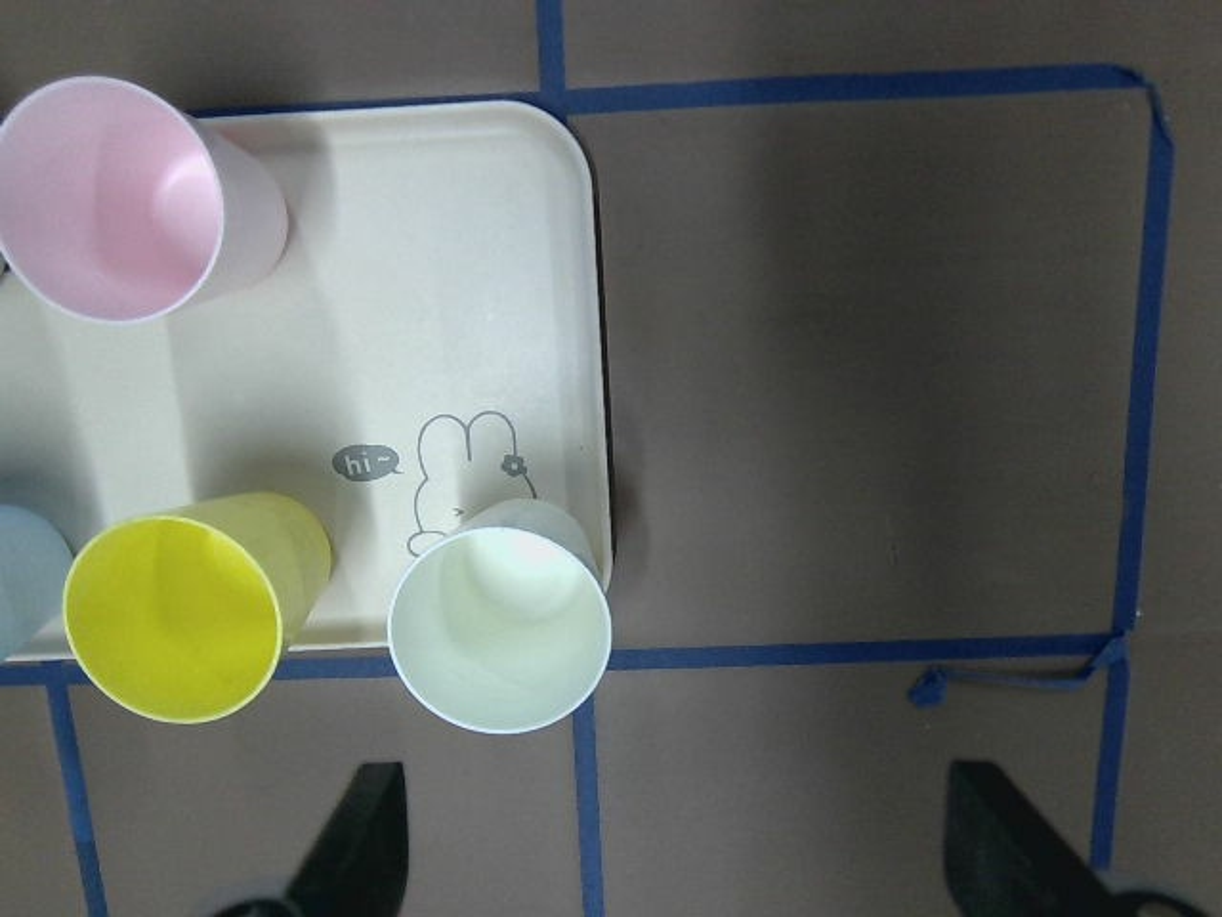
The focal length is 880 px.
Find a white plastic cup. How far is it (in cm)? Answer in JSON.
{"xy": [499, 629], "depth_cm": 36.5}
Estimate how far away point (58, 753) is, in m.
0.41
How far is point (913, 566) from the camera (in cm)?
38.6
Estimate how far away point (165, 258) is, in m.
0.34
